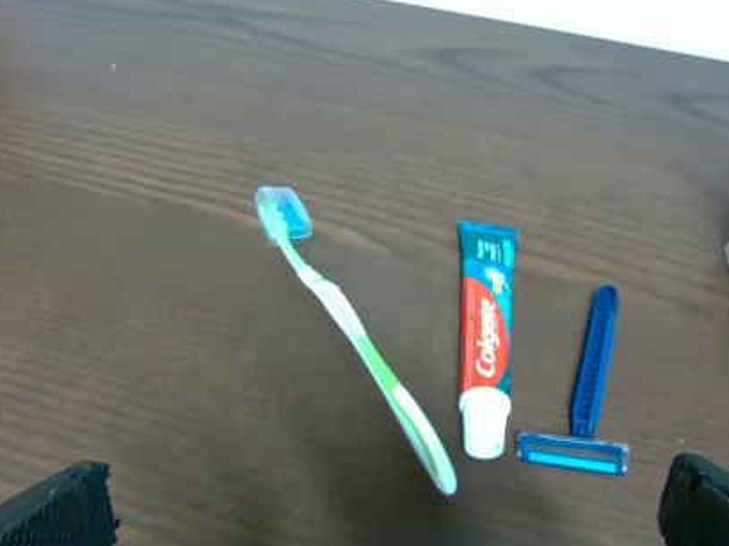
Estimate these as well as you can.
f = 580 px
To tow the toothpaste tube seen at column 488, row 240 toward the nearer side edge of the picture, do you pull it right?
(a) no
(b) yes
b
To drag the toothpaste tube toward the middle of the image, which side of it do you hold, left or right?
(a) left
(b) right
a
